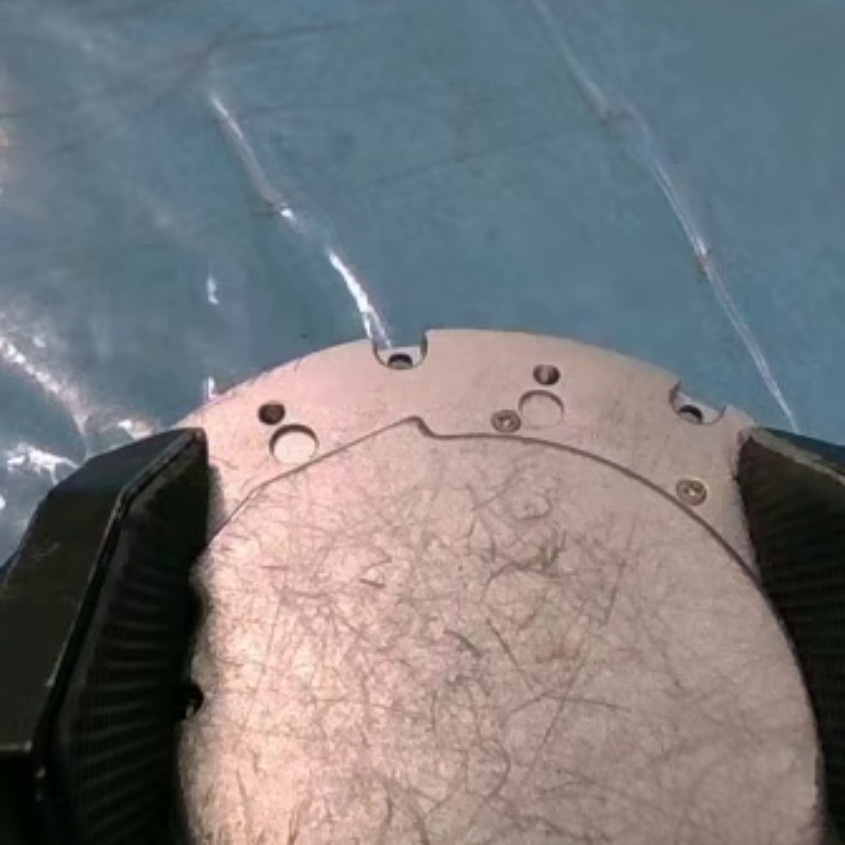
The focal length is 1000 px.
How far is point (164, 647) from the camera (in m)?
0.082
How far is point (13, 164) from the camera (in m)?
0.163
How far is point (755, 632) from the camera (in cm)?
8.5
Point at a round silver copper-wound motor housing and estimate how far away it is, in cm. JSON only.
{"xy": [501, 728], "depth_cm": 8.0}
